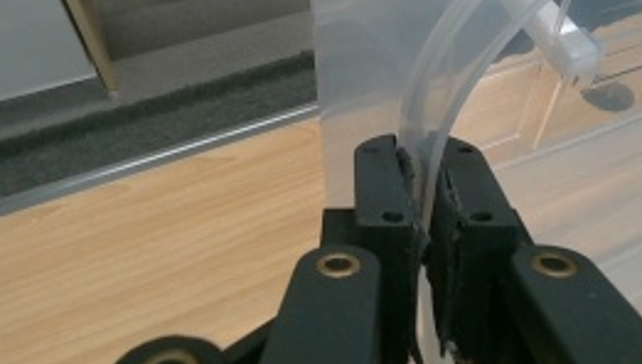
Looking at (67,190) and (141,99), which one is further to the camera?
(141,99)

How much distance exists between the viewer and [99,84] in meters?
1.423

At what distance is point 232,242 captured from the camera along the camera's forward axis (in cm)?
38.8

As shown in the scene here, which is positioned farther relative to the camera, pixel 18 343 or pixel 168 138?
pixel 168 138

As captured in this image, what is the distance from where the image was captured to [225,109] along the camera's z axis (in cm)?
138.2

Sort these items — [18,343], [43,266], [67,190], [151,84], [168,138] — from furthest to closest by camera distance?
[151,84] → [168,138] → [67,190] → [43,266] → [18,343]

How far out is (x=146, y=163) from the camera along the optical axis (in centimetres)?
125.4

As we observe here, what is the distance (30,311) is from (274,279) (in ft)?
0.517

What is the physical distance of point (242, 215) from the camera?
40.4 centimetres

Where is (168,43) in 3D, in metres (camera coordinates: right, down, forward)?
(-0.444, -0.409, 1.571)

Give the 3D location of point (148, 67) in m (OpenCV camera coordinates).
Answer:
(-0.476, -0.320, 1.501)

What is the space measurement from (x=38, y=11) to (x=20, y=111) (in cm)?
28.4

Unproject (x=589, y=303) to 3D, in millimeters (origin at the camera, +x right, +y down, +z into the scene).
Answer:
(32, 14, 62)

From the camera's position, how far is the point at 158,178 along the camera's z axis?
0.434m

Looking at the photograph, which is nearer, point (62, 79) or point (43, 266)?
point (43, 266)

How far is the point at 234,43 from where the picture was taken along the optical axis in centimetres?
155.4

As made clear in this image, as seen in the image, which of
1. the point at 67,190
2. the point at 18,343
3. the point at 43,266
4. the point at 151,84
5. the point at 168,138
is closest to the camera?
the point at 18,343

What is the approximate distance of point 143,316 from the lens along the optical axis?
35.6 centimetres

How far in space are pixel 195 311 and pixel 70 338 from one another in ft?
0.253

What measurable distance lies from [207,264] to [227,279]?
0.019m

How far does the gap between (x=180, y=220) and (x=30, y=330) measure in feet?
0.376

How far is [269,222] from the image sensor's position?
39.8cm

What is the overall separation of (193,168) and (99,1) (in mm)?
1554
